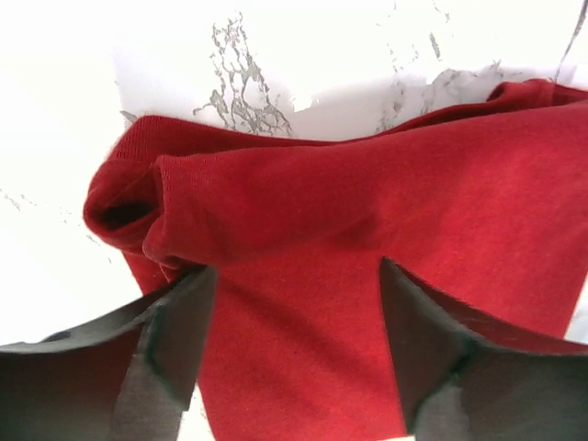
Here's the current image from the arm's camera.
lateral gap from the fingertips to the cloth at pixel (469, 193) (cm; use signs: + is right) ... 7.0
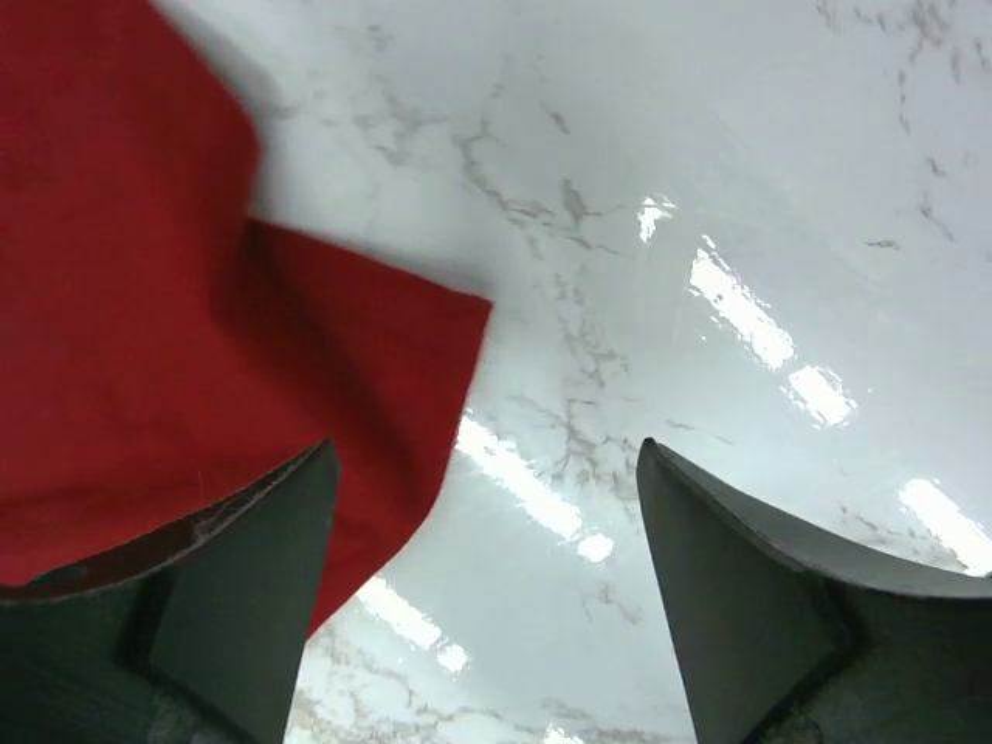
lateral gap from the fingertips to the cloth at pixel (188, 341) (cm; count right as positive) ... -9.6
